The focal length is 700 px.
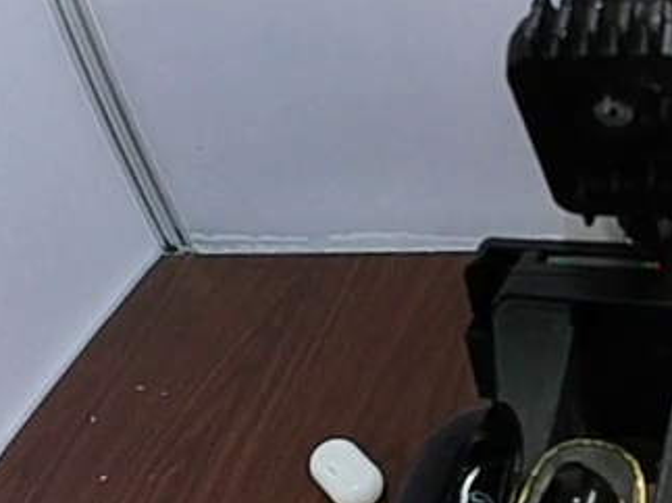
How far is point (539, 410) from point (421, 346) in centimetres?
45.8

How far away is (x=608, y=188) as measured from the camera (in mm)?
133

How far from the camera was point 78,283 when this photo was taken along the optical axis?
0.819m

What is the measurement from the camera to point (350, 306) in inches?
26.77

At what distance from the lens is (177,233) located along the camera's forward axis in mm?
941

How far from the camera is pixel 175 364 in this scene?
69.9 cm

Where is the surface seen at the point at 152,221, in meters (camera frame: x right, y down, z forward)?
(-0.249, -0.039, 0.933)

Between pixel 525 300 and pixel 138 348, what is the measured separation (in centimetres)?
64.0

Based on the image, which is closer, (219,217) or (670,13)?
(670,13)

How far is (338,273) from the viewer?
28.98 inches

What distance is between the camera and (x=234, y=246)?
33.87 inches

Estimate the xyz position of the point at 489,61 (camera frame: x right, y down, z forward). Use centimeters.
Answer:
(14.0, -17.7, 62.1)

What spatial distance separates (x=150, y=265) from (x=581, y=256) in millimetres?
775

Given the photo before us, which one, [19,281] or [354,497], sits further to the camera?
[19,281]

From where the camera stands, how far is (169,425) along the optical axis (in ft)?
2.058

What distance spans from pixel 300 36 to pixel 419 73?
5.14 inches

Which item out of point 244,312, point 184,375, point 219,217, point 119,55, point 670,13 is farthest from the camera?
point 219,217

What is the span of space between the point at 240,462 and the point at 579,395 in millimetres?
440

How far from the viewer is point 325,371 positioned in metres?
0.619

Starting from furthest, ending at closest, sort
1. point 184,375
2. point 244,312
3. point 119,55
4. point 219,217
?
point 219,217 > point 119,55 > point 244,312 > point 184,375

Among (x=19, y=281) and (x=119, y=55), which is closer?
(x=19, y=281)

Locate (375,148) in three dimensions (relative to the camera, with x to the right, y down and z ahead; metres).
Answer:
(0.041, -0.109, 0.736)
